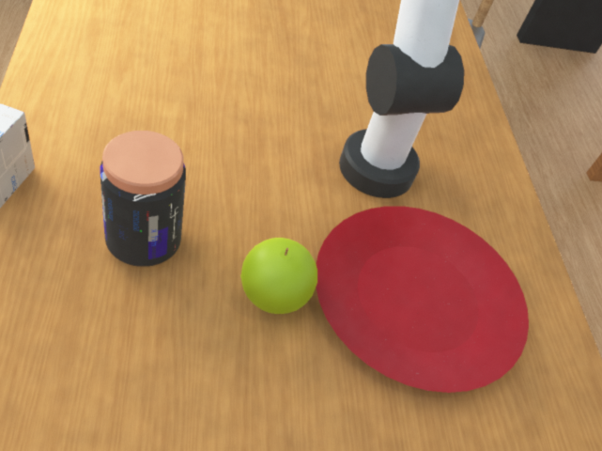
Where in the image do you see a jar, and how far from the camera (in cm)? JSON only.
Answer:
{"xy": [143, 197], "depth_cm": 60.0}

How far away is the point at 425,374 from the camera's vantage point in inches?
25.79

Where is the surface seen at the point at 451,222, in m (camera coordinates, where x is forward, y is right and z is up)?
(0.802, 0.192, 0.004)

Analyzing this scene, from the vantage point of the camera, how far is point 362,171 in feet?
2.65

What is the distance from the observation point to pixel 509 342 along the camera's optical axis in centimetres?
70.2

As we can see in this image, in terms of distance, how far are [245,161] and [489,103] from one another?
43.8 centimetres

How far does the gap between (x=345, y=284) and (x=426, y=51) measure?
0.28m

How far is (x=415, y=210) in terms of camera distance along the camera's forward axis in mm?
802

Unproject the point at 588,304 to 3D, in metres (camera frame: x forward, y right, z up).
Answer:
(1.778, 0.815, -0.225)

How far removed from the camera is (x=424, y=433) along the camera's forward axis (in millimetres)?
627

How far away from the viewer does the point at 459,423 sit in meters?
0.64

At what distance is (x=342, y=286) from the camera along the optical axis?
712mm

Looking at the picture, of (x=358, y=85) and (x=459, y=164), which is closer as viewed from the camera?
(x=459, y=164)

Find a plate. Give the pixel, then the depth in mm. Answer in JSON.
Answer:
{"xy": [422, 299], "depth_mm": 731}

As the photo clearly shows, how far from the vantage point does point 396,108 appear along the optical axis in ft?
2.36

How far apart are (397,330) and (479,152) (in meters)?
0.36

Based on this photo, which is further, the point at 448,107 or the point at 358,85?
the point at 358,85

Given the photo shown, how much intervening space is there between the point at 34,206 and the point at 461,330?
510 mm
